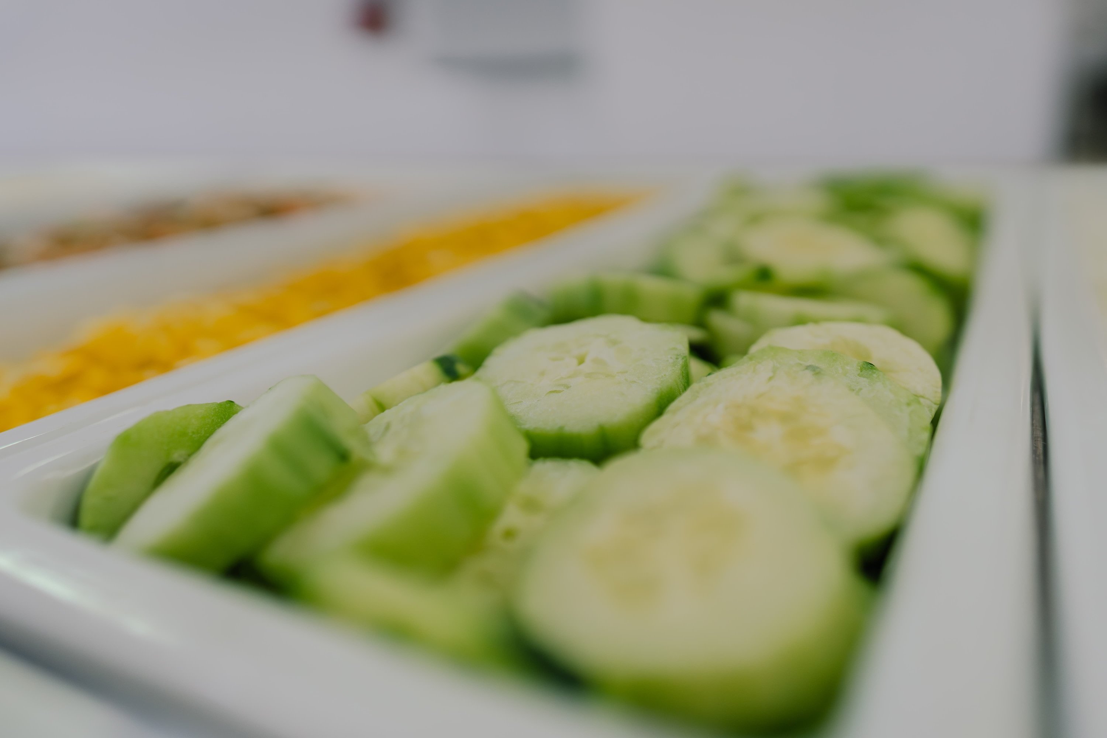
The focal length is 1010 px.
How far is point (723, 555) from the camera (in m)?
0.14
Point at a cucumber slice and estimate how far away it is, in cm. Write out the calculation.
Location: (696, 592)
Opposite edges: (537, 545), (856, 635)
Apparent size = sqrt((856 - 537)**2 + (635 - 545)**2) = 331 px
Actual size ~ 4.6 cm
Distance from the camera = focal length * actual size / apparent size = 1010 * 4.6 / 331 = 14.0 cm
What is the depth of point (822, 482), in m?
0.18
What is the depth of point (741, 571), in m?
0.14
